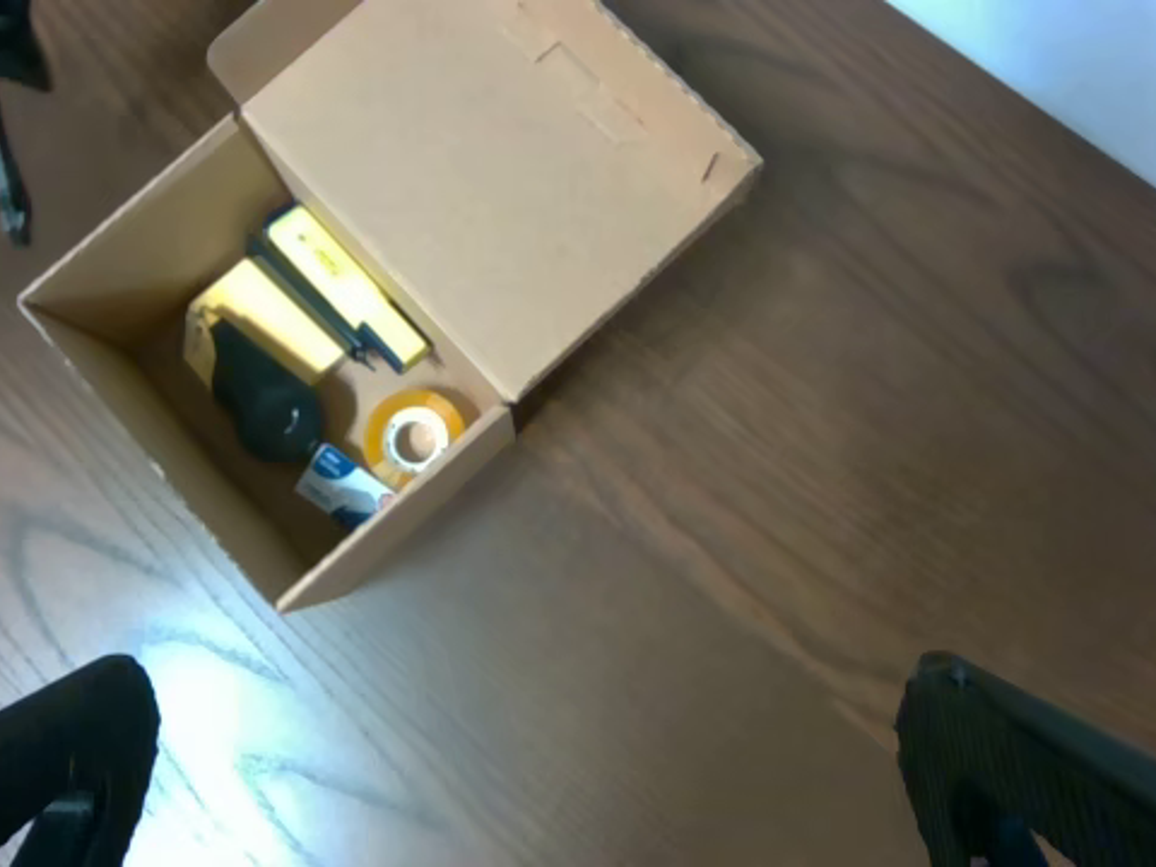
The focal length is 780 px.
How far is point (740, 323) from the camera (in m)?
0.446
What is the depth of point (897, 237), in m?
0.451
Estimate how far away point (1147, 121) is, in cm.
42.5
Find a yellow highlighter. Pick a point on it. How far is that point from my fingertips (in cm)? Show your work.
Where the fingertips would meet: at (513, 716), depth ≈ 9.5 cm
Yellow highlighter: at (299, 239), depth ≈ 42.1 cm
Ahead = object depth - fingertip depth = 42.1 - 9.5 = 32.6 cm
Right of the fingertips ≈ -11.6 cm
Down from the fingertips ≈ -13.7 cm
Distance = √(ahead² + right² + down²) = √(32.6² + (-11.6)² + (-13.7)²) = 37.2 cm
